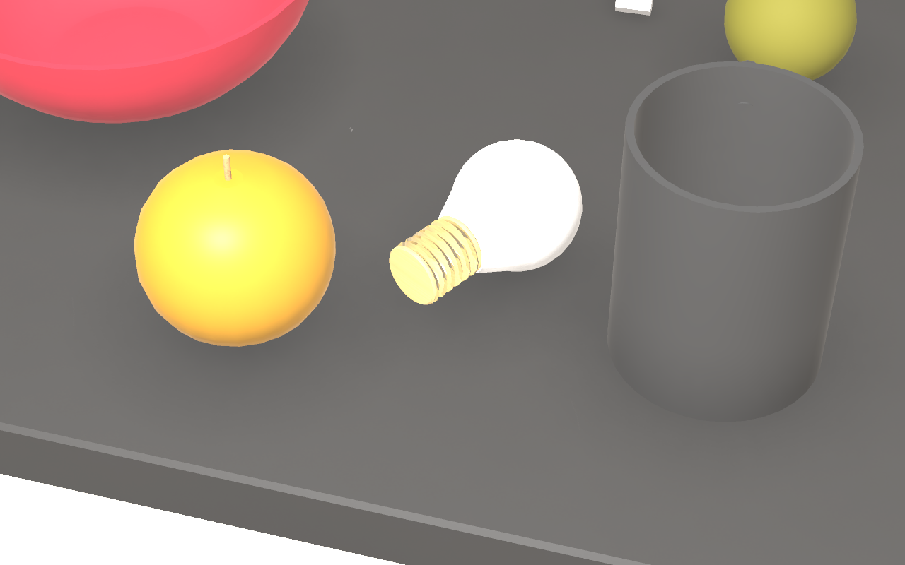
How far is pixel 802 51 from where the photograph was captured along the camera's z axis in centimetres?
80.4

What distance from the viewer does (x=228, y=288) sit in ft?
2.222

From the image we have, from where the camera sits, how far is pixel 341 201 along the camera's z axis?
78.3 centimetres

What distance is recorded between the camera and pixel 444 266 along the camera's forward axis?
27.90 inches

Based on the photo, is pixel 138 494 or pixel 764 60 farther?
pixel 764 60

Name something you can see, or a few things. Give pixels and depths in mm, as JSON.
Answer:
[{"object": "bulb", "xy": [493, 220], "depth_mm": 716}]

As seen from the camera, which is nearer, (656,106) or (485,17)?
(656,106)

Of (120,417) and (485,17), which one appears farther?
(485,17)

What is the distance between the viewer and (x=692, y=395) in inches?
27.13

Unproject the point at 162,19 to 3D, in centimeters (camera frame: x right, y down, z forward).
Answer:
(-13.2, -12.0, 86.6)

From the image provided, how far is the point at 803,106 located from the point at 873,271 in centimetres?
10.2

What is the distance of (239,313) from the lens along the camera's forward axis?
0.684 meters

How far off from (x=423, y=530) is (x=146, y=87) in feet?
0.714

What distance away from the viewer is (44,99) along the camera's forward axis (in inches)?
30.15

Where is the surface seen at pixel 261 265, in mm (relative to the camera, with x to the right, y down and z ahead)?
(-68, -6, 678)

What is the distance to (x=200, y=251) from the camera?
0.676m

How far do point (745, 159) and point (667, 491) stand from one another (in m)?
0.130

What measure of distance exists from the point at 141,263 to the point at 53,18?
21.3cm
